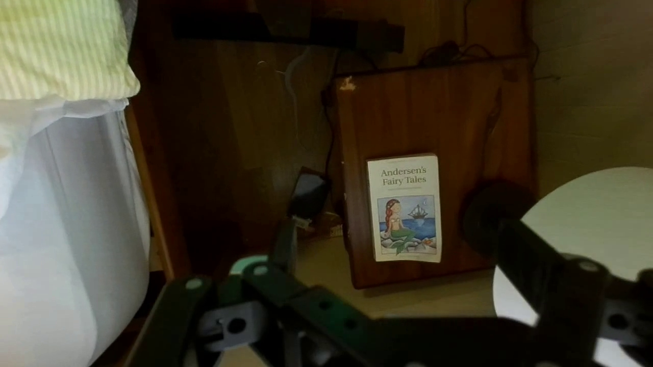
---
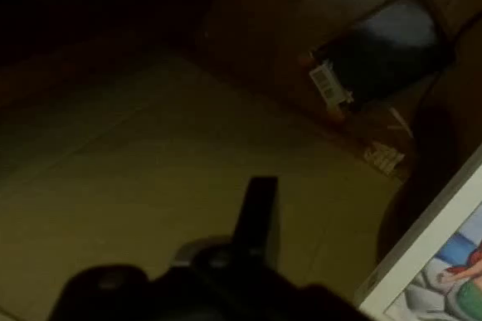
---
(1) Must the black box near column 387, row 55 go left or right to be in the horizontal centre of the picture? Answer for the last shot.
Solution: left
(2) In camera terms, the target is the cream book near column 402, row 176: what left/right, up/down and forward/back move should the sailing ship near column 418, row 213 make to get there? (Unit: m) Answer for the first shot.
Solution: 0.033 to the left, 0.068 up, 0.012 back
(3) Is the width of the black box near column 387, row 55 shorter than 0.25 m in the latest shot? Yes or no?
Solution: Yes
